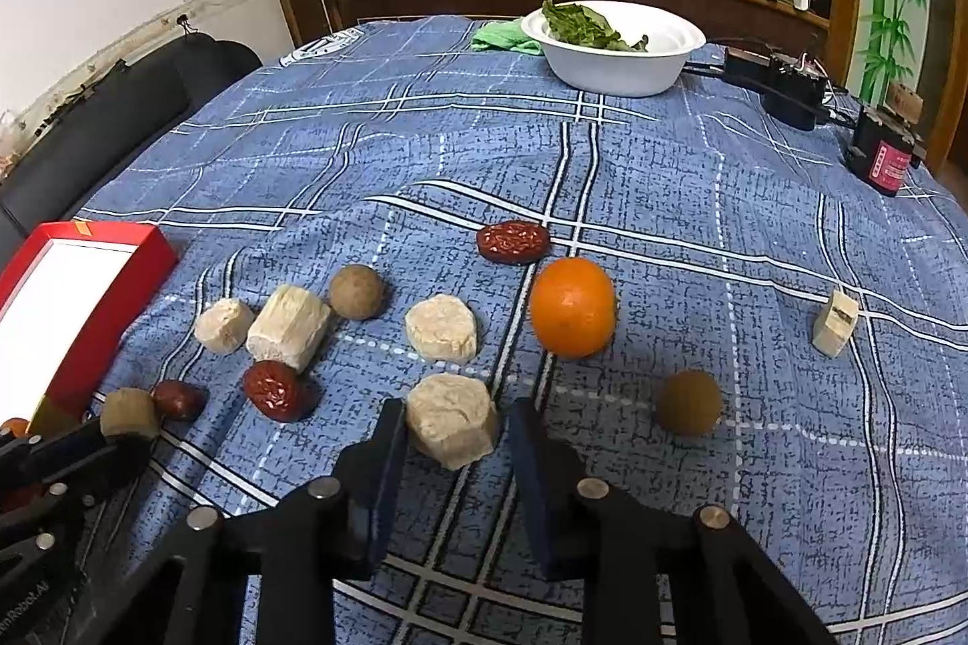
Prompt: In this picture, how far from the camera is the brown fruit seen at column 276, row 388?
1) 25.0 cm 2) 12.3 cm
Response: 2

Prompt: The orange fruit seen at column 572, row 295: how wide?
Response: 2.6 cm

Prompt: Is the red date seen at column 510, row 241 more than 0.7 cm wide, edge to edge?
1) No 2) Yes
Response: 2

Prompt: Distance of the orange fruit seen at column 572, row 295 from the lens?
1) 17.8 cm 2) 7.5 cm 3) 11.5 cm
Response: 3

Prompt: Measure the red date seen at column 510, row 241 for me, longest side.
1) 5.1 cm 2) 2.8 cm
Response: 2

